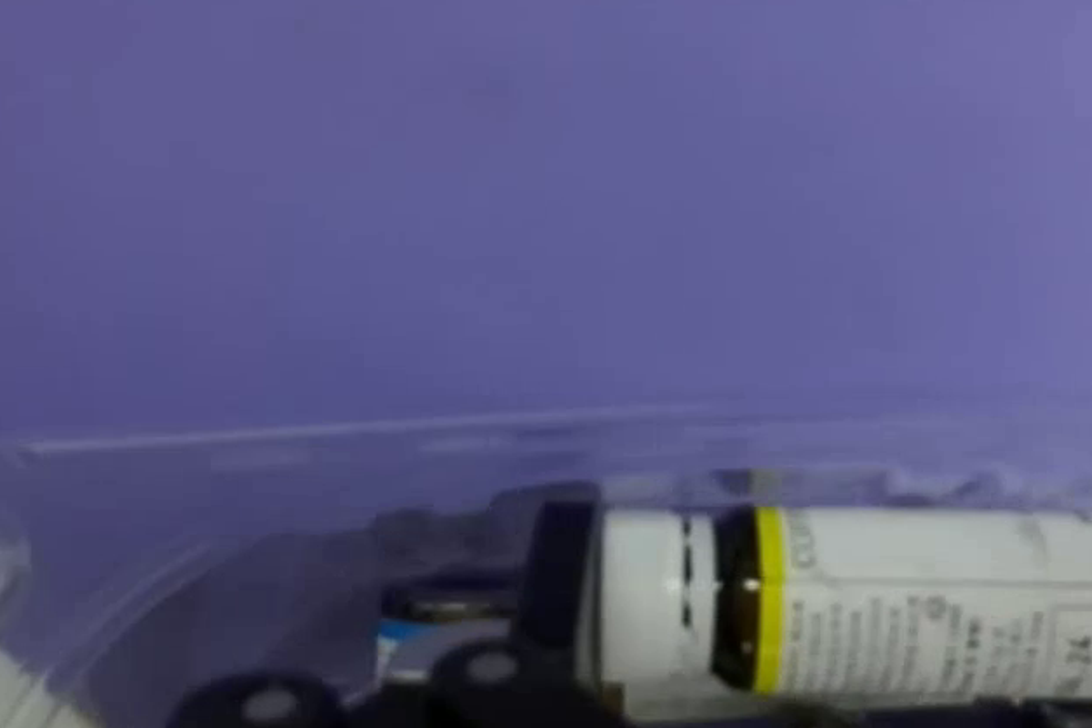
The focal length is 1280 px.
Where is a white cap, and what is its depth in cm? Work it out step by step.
Position in the image: (657, 542)
Edge pixels: (658, 511), (658, 680)
Apparent span = 680 - 511 = 169 px
Physical span ≈ 2.1 cm
Depth = focal length × physical span / apparent span = 1280 × 2.1 / 169 = 15.9 cm
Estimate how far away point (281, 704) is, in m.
0.108
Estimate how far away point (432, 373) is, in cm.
20.2
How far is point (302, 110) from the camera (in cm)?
20.1
